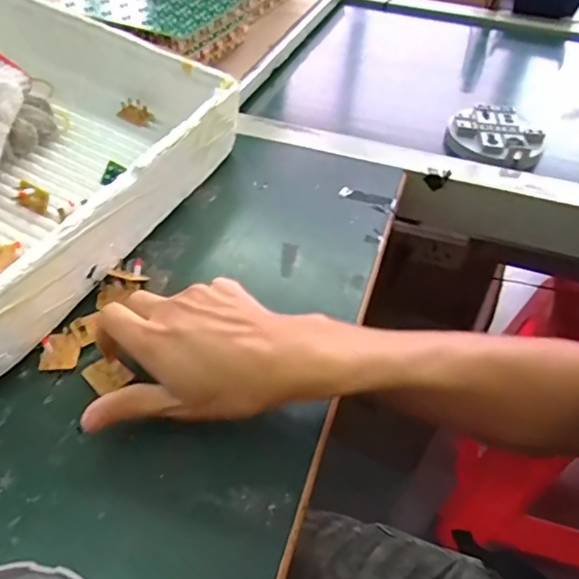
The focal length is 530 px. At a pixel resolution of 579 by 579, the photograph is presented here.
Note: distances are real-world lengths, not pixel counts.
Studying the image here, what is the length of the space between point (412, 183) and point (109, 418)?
376mm

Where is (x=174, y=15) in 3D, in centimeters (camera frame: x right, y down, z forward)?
(-12.0, -28.8, 56.1)

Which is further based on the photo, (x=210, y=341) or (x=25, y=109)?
(x=25, y=109)

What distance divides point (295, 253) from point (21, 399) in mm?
236

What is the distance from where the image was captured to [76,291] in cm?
39.3

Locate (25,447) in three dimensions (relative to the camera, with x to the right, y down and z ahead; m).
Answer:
(-0.164, 0.098, 0.331)

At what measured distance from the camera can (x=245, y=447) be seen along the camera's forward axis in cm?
34.0

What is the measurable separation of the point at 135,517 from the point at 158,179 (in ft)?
0.805

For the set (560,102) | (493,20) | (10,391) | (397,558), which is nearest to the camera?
(10,391)

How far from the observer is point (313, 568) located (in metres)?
0.503

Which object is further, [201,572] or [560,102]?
[560,102]

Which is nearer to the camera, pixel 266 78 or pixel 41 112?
pixel 41 112

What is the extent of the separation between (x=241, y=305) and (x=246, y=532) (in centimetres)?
13.1

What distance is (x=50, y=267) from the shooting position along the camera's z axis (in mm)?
346

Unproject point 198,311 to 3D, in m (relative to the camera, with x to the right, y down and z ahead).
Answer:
(-0.055, 0.013, 0.322)

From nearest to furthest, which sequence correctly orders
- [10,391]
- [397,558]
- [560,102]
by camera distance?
[10,391] < [397,558] < [560,102]

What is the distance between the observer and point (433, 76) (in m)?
0.948

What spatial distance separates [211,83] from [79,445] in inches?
13.03

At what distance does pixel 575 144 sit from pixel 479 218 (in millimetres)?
752

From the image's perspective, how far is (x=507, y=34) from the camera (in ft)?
2.659

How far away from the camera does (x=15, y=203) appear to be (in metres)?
0.438

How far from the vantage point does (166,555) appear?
0.296m

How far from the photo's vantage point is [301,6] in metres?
0.744
